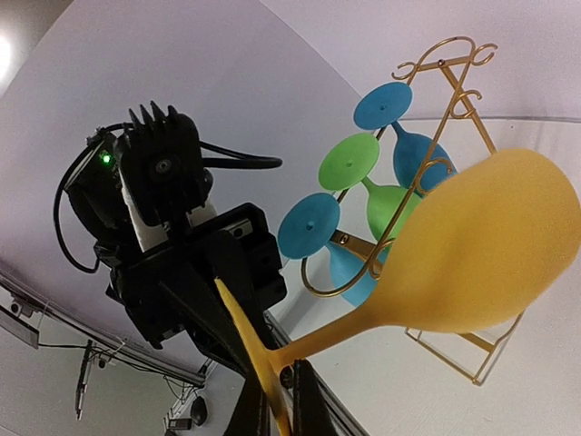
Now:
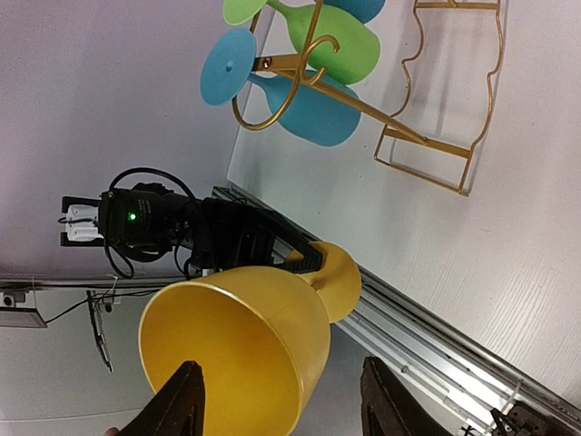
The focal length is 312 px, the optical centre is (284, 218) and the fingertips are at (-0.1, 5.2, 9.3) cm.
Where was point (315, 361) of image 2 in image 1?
out of view
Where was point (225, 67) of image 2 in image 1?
[306, 225]
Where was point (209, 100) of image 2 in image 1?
[283, 250]
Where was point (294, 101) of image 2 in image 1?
[358, 282]
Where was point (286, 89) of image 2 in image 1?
[352, 264]
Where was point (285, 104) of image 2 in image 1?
[349, 285]
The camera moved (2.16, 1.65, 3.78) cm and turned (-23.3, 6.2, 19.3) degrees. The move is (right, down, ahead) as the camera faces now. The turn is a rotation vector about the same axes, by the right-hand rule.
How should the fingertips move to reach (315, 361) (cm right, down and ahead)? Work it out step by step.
Match in image 1: out of view, so can't triangulate
Depth ≈ 13.6 cm
Right of the camera ≈ 1.5 cm
Down from the camera ≈ 6.7 cm
From the fingertips = (right, down, depth) − fingertips = (1.5, 6.7, 13.6) − (-0.1, 5.2, 9.3) = (1.6, 1.5, 4.3) cm
Would closing now pinch that exact spot? no
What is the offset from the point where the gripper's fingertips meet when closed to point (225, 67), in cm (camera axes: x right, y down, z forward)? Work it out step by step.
Match in image 1: (306, 225)
Lens distortion: too large to triangulate
Depth ≈ 25.0 cm
Right of the camera ≈ -5.2 cm
Down from the camera ≈ -13.3 cm
From the fingertips = (right, down, depth) − fingertips = (-5.2, -13.3, 25.0) − (-0.1, 5.2, 9.3) = (-5.1, -18.5, 15.7) cm
Would closing now pinch that exact spot? no
